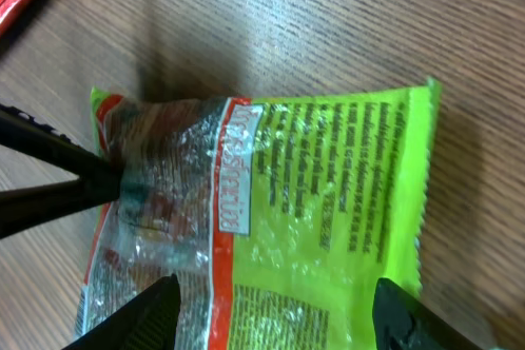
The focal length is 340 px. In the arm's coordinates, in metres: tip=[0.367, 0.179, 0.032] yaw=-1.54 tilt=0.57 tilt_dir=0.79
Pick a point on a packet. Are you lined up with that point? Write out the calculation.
Packet: at (269, 207)
Spot straight below the gripper: (303, 269)
Offset right in the picture ~ -0.012 m
Offset up in the picture ~ 0.020 m
Picture right, in the arm's axes = (cos(yaw), sin(yaw)) = (cos(-1.54), sin(-1.54)) = (0.031, -1.000)
Picture up, in the arm's axes = (-sin(yaw), cos(yaw)) = (1.000, 0.031)
Move = offset right * picture right + offset up * picture up = -0.012 * (0.031, -1.000) + 0.020 * (1.000, 0.031) = (0.020, 0.013) m
Goal = tip + move = (0.367, 0.179) + (0.020, 0.013) = (0.387, 0.192) m
Distance to move = sqrt(0.020**2 + 0.013**2) = 0.024 m
Lined up (within 0.02 m)? 0.024 >= 0.02, so no
